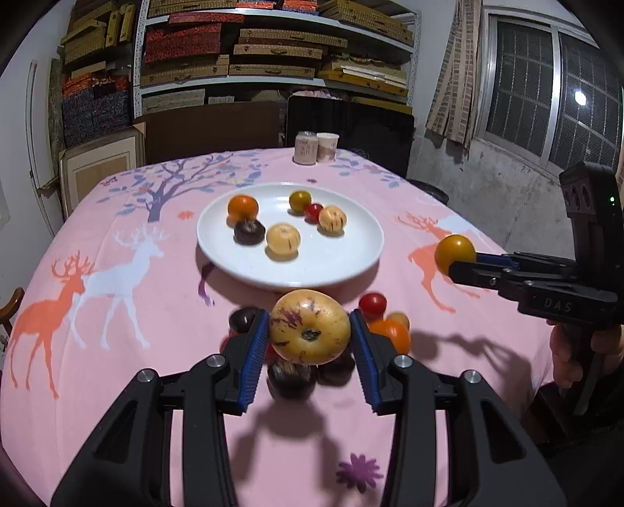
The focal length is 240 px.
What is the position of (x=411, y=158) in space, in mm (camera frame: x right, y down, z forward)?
(859, -816, 1747)

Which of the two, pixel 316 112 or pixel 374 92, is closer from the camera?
pixel 316 112

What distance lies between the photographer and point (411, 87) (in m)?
1.465

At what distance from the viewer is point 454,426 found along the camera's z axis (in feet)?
0.164

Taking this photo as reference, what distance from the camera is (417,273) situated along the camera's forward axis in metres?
0.316

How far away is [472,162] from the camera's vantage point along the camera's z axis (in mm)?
1247

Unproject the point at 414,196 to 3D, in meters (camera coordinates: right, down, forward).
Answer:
(0.260, -0.148, 0.533)

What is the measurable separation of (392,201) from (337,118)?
113.6 cm

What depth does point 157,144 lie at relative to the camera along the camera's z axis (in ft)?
3.576

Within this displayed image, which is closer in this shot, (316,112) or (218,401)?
(218,401)

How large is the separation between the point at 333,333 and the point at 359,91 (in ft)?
5.779

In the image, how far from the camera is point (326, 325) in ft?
0.343

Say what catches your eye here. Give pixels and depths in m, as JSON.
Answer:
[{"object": "matt pink printed cloth", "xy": [155, 312], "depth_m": 0.216}, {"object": "speckled yellow fruit", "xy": [310, 327], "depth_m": 0.104}, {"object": "glossy white plate", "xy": [363, 249], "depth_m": 0.326}]

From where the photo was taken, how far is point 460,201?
1.423m

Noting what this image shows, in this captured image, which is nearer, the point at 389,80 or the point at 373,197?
the point at 373,197

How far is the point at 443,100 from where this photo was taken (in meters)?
1.218

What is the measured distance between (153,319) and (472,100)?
179.6cm

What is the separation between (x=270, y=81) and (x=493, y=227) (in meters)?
1.678
